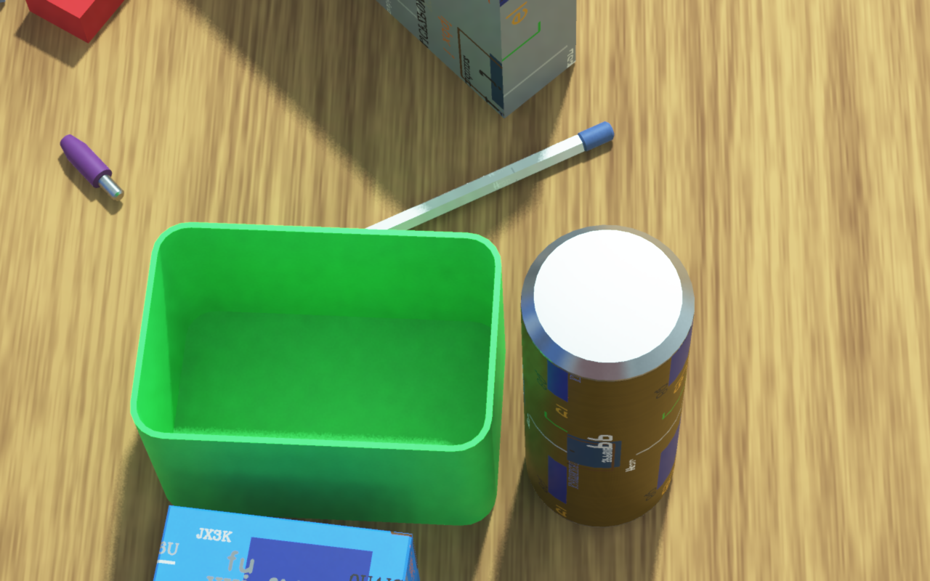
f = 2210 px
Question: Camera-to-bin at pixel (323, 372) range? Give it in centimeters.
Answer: 80.7

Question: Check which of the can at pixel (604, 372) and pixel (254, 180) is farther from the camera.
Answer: pixel (254, 180)

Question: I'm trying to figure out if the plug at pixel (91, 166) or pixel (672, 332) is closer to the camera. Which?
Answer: pixel (672, 332)

